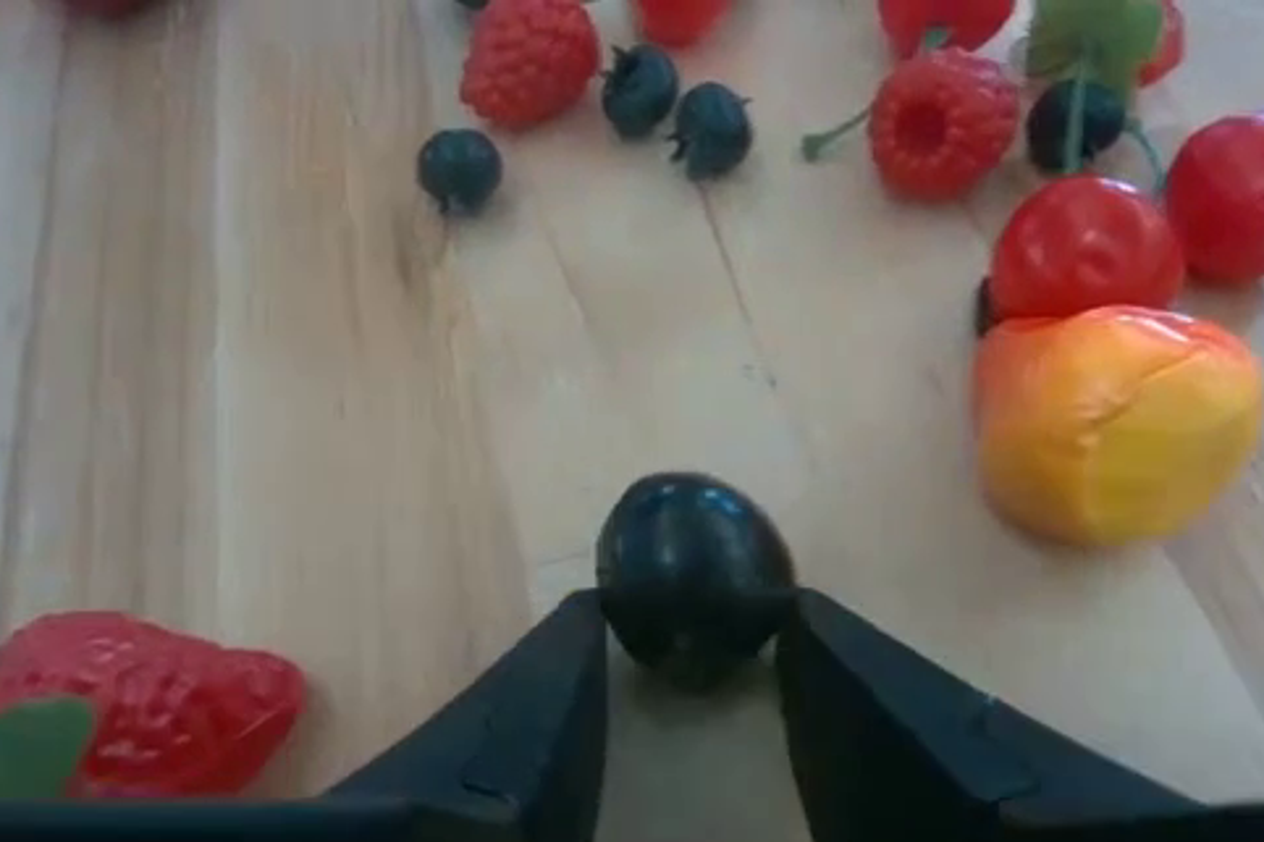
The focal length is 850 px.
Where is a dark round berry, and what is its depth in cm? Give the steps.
Position in the image: (693, 570)
Edges: (616, 504), (759, 646)
Apparent size = √((759 − 616)² + (646 − 504)²) = 202 px
True size ≈ 2.4 cm
Distance from the camera = focal length × true size / apparent size = 850 × 2.4 / 202 = 10.1 cm
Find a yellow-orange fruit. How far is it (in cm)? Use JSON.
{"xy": [1113, 418], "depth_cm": 9.7}
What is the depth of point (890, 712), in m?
0.072
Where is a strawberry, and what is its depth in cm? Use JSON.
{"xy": [127, 706], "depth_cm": 8.8}
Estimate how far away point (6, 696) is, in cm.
8.4
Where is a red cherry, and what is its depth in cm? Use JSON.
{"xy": [1084, 247], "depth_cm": 11.9}
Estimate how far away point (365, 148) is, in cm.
16.4
